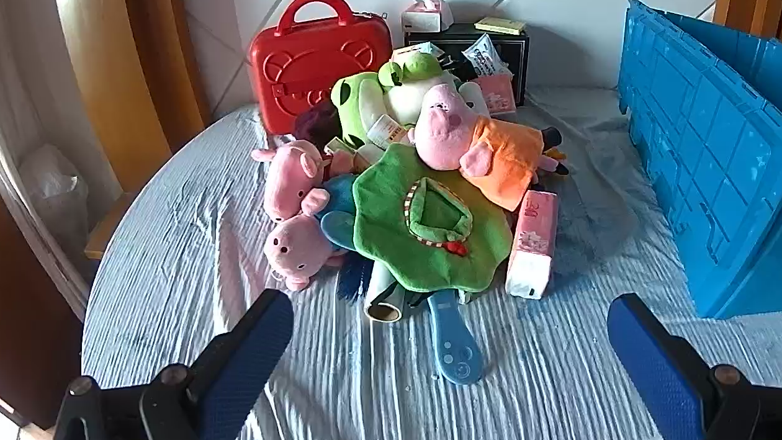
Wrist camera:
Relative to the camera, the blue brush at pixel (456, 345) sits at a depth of 40.0 cm.
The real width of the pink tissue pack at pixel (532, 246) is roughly 5.1 cm.
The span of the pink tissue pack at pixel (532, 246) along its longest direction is 14.5 cm.
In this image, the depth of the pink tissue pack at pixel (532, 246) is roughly 44.4 cm.
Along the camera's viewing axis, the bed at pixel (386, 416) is 34.9 cm out.
